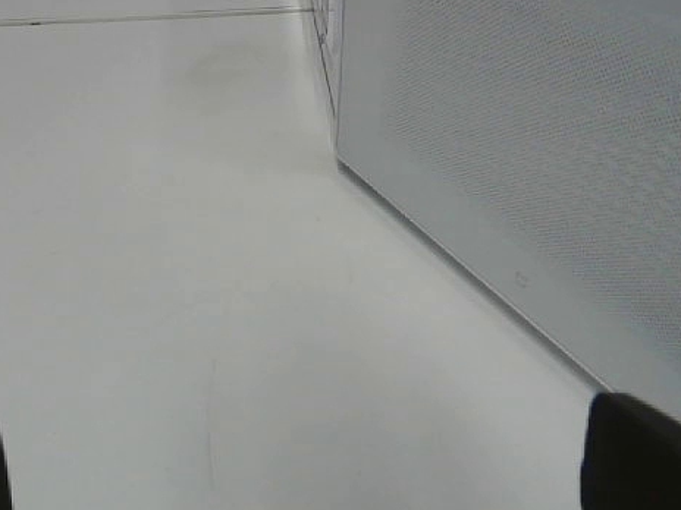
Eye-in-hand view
(1) How far must the fingertips go to be at the white microwave seen at (546,100)? Measure in millimetres. Reply in plain English.
Solution: The separation between the fingertips and the white microwave seen at (546,100) measures 292 millimeters.
